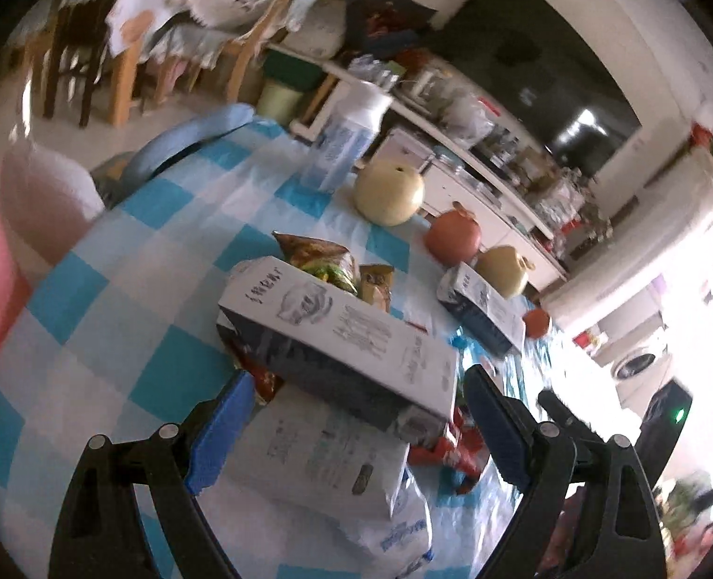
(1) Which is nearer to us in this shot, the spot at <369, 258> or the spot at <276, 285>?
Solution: That would be the spot at <276, 285>.
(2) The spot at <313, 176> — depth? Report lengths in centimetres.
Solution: Roughly 29.8 centimetres from the viewpoint.
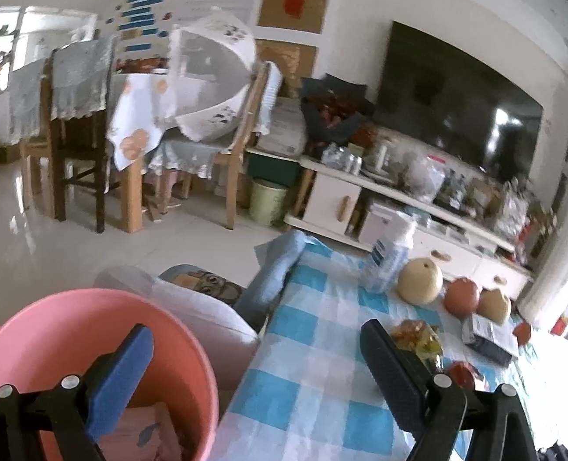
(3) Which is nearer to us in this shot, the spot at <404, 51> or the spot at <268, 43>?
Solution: That would be the spot at <404, 51>.
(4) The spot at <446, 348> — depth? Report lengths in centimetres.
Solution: Roughly 32.9 centimetres from the viewpoint.
